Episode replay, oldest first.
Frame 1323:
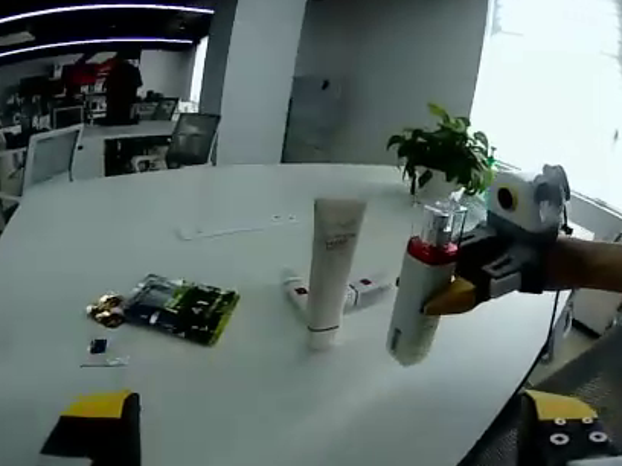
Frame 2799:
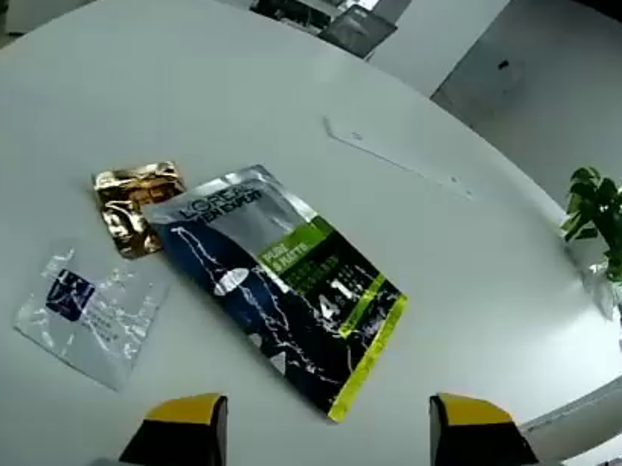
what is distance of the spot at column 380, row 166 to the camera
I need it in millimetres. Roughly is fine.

I'd estimate 368 mm.

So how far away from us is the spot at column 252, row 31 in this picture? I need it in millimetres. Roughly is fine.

About 551 mm from the camera.

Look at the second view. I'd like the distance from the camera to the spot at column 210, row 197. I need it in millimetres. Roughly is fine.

Estimated at 206 mm.

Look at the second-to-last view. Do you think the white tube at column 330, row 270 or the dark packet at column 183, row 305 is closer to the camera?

the white tube

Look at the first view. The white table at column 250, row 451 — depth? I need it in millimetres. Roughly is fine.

It's about 233 mm away.

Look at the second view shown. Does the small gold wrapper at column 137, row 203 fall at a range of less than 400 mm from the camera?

yes

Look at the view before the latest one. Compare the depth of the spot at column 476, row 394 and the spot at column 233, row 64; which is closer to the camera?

That would be the spot at column 476, row 394.

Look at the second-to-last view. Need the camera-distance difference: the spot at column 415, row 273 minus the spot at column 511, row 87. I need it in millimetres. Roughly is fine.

Roughly -1747 mm.

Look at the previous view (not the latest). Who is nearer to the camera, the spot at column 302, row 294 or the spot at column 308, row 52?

Closer: the spot at column 302, row 294

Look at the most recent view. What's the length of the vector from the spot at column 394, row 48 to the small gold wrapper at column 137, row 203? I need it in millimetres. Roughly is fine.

About 2749 mm, straight-line.

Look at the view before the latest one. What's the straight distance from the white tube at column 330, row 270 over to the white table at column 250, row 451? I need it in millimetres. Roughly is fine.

196 mm or so.

